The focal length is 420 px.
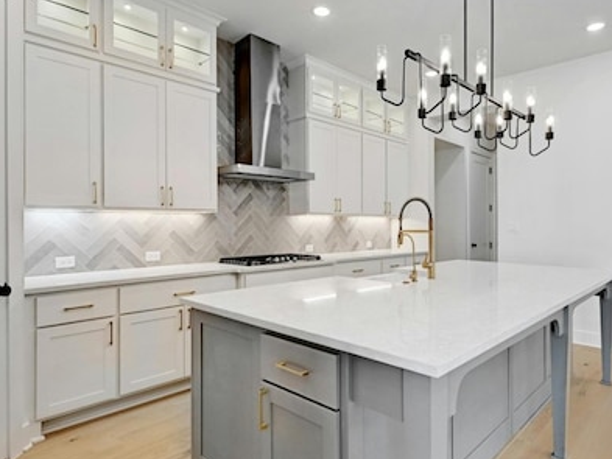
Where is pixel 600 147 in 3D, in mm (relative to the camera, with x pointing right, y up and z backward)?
(2870, 805, -3757)

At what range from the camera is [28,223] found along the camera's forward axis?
2.90m

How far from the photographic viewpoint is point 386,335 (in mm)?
1234

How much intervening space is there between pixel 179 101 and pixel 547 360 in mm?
3171

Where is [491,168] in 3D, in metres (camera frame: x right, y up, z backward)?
(3.17, 1.04, -6.78)

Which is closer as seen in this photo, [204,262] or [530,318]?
[530,318]

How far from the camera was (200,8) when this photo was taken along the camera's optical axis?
3324 millimetres

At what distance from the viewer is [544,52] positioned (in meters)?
3.75

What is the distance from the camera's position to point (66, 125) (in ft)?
9.08

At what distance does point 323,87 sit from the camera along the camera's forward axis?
443 cm

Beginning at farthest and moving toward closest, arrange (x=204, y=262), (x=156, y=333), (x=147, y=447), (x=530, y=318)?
(x=204, y=262) > (x=156, y=333) > (x=147, y=447) > (x=530, y=318)

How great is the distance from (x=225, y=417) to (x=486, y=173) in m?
6.13

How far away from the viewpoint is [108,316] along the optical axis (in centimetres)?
271

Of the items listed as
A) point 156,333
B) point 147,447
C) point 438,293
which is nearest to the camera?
point 438,293

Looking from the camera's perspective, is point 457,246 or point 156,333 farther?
point 457,246

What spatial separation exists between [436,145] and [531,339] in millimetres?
4168

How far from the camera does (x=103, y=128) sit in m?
2.93

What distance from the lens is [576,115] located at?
3915 mm

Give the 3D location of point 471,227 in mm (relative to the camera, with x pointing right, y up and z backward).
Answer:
(2524, 28, -6085)

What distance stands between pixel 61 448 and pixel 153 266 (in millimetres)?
1335

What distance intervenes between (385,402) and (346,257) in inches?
125

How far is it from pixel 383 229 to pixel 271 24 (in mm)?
2914

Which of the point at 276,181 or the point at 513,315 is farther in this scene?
the point at 276,181
